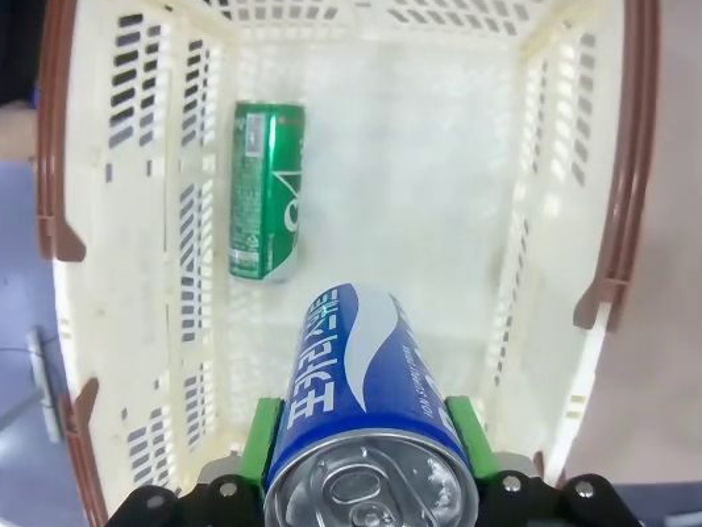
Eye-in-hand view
- Rotating the image by a half turn, which half holds the basket seen at [478, 103], right or left?
- Left.
- If this image were projected onto a see-through screen, is the basket seen at [478, 103] on the right or left for viewers behind the screen?
- Left.
